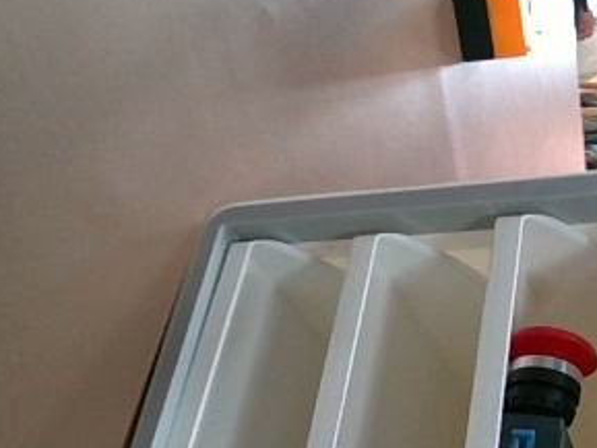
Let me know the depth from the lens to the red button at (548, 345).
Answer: Around 29 centimetres
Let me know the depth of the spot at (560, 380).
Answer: Around 29 centimetres
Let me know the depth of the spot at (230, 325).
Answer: Around 37 centimetres
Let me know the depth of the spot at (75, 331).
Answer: Around 32 centimetres
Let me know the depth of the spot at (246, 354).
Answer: Around 37 centimetres
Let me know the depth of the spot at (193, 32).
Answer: Around 40 centimetres
